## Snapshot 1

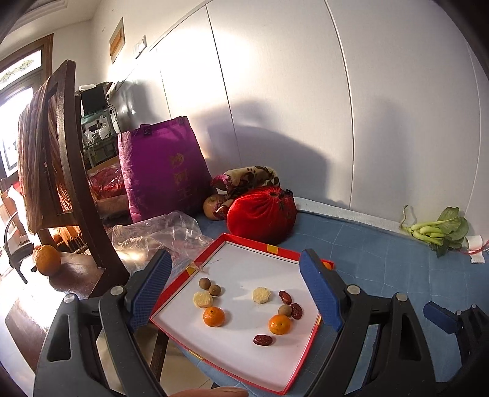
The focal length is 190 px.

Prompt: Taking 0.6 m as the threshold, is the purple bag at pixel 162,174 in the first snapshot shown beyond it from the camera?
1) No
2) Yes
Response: 1

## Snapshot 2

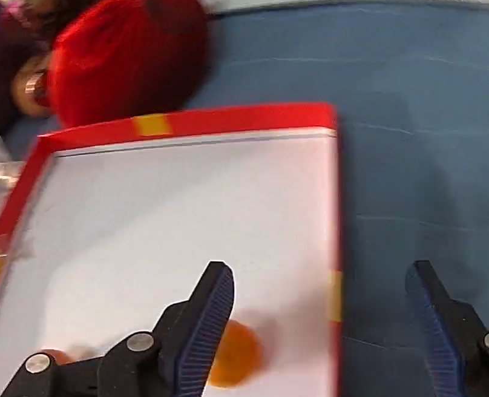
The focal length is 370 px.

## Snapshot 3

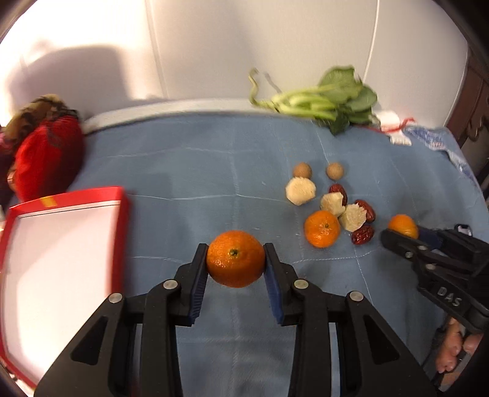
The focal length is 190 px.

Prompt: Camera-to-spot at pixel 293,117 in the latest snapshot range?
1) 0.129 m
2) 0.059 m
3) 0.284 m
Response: 3

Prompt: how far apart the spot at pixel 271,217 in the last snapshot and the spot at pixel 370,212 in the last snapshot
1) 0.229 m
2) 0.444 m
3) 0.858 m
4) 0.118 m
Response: 4

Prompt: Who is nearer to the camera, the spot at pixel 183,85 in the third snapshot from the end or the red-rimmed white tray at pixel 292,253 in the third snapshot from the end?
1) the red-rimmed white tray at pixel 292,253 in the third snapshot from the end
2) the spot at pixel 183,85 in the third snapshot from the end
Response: 1

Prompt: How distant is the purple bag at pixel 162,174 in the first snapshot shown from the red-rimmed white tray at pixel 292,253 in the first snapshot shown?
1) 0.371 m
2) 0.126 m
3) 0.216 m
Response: 1

